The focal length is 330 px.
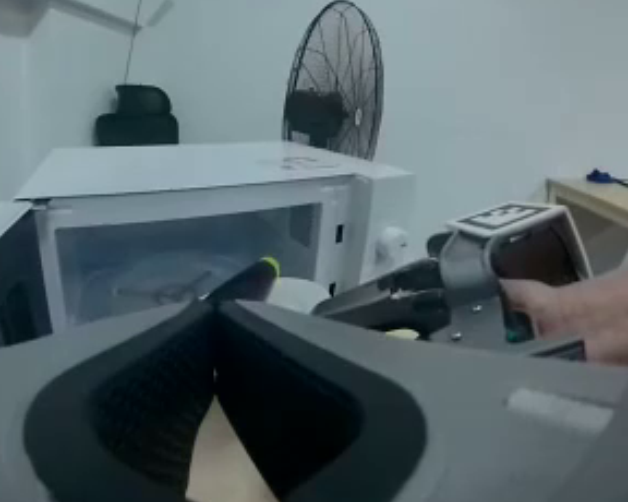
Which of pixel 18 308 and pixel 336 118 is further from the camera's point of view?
pixel 336 118

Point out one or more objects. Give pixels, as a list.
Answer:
- microwave (190, 225)

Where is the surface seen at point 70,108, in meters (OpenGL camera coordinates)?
(-0.945, 0.521, -0.968)

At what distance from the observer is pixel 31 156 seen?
0.895m

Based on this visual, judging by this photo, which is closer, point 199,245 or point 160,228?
point 160,228

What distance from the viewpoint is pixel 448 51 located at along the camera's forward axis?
1463 mm

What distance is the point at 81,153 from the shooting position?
0.376 metres

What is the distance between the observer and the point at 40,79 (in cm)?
78.4

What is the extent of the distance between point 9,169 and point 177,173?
1055 mm

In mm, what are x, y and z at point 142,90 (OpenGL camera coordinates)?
(-777, 722, -1250)

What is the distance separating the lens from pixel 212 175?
1.091ft

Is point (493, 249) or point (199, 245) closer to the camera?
point (493, 249)

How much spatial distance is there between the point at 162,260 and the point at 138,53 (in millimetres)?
1470

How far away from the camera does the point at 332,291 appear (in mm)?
466

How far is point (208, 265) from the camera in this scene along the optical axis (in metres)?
0.565

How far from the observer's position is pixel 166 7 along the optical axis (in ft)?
4.135

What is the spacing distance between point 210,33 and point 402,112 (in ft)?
3.478

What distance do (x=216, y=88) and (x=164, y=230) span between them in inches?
48.41
